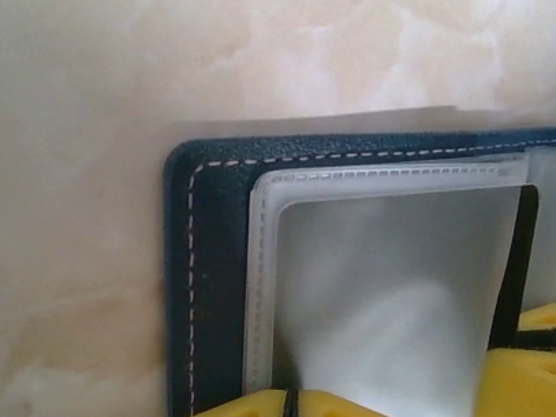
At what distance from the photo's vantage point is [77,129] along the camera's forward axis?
0.068 m

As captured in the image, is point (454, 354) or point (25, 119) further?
point (454, 354)

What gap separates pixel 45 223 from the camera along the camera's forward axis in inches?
2.72

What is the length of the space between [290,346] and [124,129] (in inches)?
1.79

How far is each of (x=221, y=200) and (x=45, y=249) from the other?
24 millimetres

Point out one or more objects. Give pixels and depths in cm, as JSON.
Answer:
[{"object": "card holder", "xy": [212, 285], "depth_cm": 8.1}]

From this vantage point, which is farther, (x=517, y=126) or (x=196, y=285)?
(x=517, y=126)

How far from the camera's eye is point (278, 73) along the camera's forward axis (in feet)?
0.264

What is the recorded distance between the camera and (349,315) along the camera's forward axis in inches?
3.76

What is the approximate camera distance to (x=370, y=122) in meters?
0.092

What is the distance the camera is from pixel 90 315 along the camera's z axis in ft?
0.248

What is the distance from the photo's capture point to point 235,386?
0.289ft

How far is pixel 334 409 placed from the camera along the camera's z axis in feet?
0.265

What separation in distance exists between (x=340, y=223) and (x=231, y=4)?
0.038 m

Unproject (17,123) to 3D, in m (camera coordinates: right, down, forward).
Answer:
(-0.031, -0.010, 0.064)

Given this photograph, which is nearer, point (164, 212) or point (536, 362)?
point (164, 212)

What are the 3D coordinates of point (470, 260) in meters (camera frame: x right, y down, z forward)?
(0.038, 0.010, 0.105)
